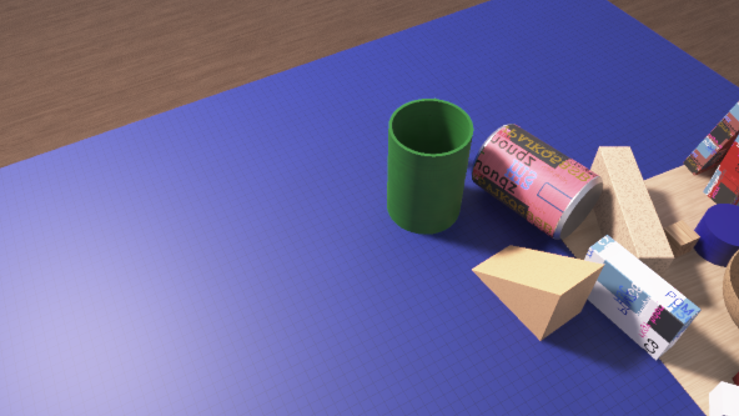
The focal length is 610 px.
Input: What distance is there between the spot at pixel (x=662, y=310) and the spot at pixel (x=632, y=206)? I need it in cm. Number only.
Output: 11.2
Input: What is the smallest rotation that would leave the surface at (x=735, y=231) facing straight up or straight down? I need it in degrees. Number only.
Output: 0
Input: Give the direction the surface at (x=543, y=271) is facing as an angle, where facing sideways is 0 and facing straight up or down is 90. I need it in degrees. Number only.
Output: 50
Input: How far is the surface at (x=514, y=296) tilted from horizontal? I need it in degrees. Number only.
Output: 90
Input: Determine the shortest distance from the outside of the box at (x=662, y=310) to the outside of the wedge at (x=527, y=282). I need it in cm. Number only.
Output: 1.4
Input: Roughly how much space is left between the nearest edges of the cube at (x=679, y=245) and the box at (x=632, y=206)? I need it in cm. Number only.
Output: 2.0
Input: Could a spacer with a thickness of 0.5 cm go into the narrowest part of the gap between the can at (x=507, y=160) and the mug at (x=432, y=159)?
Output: Yes.
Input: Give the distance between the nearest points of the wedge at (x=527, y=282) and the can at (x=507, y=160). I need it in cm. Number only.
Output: 2.4
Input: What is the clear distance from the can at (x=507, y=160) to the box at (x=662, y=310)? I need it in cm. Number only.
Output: 3.7
